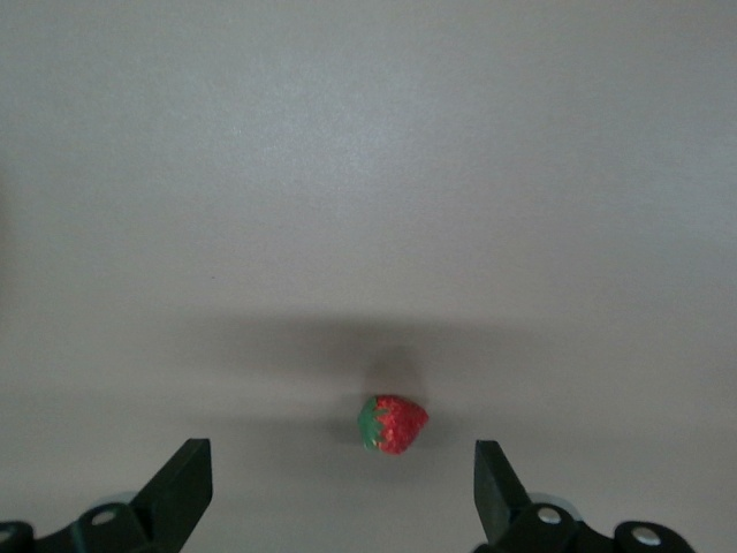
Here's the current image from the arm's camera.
**Question:** Edge to edge, how wide is the strawberry?
(A) 102 mm
(B) 31 mm
(C) 186 mm
(D) 56 mm
**Answer:** B

